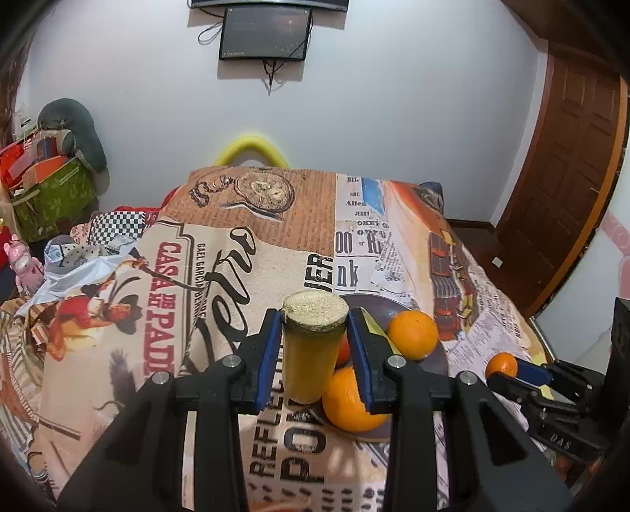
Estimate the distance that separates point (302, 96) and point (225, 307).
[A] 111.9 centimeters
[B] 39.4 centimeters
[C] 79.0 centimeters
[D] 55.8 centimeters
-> A
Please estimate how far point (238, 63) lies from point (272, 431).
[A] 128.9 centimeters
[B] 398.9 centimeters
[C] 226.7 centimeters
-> A
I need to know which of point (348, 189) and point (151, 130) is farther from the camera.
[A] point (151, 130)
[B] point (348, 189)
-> A
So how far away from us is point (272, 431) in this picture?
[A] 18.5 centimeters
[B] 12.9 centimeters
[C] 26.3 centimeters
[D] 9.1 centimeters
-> A
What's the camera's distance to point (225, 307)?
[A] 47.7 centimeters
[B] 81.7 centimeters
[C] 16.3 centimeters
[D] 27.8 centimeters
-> D
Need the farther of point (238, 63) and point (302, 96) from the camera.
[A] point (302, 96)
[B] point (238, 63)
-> A
